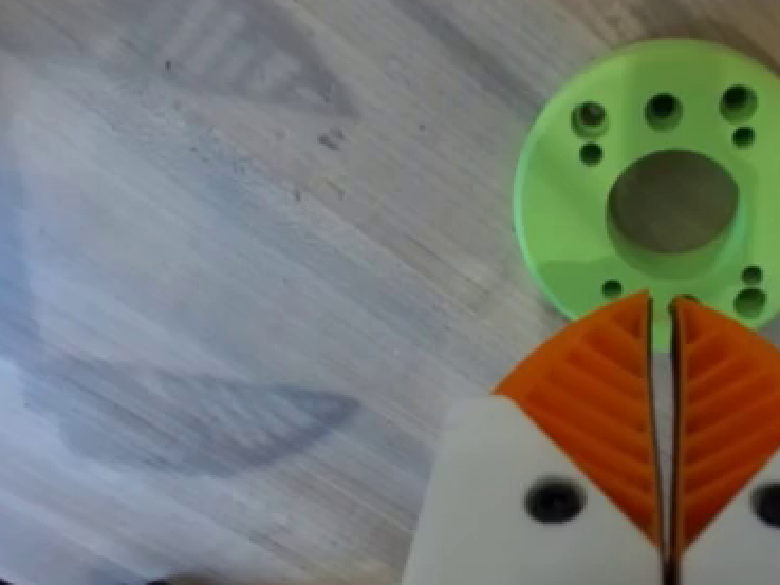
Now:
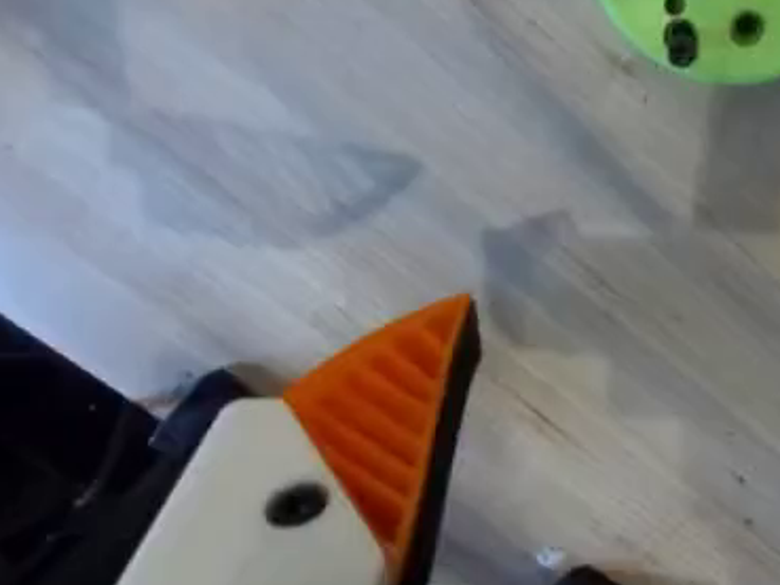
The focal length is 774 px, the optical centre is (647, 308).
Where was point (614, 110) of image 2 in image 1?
hidden
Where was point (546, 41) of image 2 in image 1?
[484, 296]
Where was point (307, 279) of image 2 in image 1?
[245, 502]
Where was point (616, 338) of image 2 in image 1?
hidden
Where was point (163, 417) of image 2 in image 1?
out of view
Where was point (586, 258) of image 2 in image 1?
hidden
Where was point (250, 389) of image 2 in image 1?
out of view
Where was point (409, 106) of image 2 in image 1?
[344, 353]
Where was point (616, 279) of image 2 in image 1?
hidden
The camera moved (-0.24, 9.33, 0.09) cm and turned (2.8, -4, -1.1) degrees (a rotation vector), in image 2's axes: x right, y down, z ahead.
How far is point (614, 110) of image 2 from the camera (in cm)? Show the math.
Same point in image 1: hidden, so can't triangulate
Estimated depth ≈ 25.7 cm
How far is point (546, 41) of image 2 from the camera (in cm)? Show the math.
Same point in image 1: (484, 296)
Lens distortion: small
Corrected for the turn = (484, 296) rotated by (-2.8, 4, 1.1) degrees = (540, 331)
Shift in y = 331 - 41 = 290 px
Pixels from centre = 331 - 308 = 23 px
Depth = (focal length × move down - pixels from centre × move ahead) / shift = (774 × 9.33 - 23 × 0.09) / 290 = (7221.42 - 2.07) / 290 = 7219.35 / 290 = 24.9 cm
